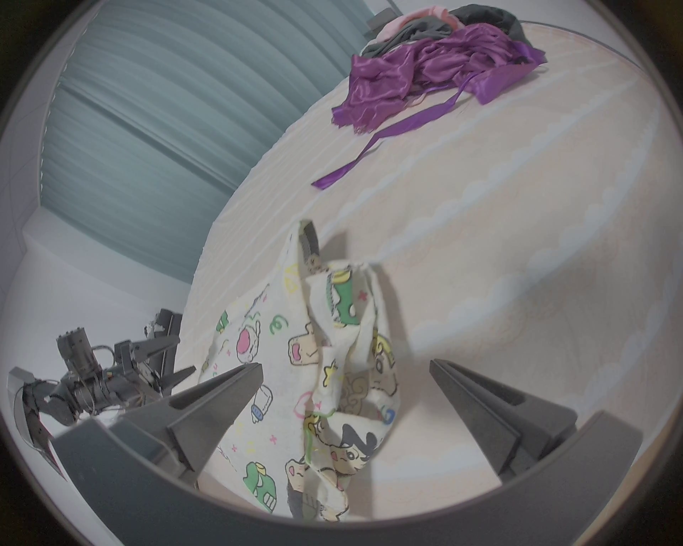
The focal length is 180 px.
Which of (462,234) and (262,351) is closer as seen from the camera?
(462,234)

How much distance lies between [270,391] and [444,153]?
27.3cm

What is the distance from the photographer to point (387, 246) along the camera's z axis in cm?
15.2

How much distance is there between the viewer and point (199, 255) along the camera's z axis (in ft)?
5.871

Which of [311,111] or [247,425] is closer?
[247,425]

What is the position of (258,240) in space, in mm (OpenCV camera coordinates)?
(-173, -70, 362)

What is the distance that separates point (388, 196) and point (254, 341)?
19.8cm

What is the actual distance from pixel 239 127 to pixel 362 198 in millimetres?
1504

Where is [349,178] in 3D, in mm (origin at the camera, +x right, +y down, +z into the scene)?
(12, -126, 229)

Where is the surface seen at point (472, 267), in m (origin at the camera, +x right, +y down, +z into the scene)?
(0.084, -0.004, 0.103)

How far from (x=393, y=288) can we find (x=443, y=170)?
120 millimetres

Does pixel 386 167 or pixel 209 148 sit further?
pixel 209 148

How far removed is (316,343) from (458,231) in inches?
5.17

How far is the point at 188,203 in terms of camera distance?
132.3 cm

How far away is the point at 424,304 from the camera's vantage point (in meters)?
0.115

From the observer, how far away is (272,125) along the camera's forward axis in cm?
108.5

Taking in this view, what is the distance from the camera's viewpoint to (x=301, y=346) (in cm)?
13.6

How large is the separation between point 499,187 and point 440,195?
0.048m

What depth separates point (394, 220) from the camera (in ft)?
0.517

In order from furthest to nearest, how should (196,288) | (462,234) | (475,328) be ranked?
(196,288)
(462,234)
(475,328)

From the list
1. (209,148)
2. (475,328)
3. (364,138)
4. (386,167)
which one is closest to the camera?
(475,328)

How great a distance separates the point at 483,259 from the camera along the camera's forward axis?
0.100 metres

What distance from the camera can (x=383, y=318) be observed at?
0.378 ft
